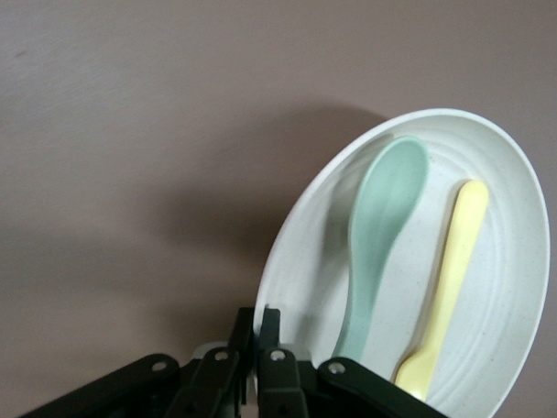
Measured from the camera, the plate seen at (x=497, y=289) sits behind the point at (x=316, y=384) by 4.0 in.
The image puts the point at (x=378, y=111) at a depth of 8.8 in.
Of the two, the point at (x=162, y=364) and the point at (x=75, y=189), the one nearest the camera is the point at (x=162, y=364).
Going straight from the plate seen at (x=497, y=289) to the point at (x=162, y=364) covers 7.7 in.
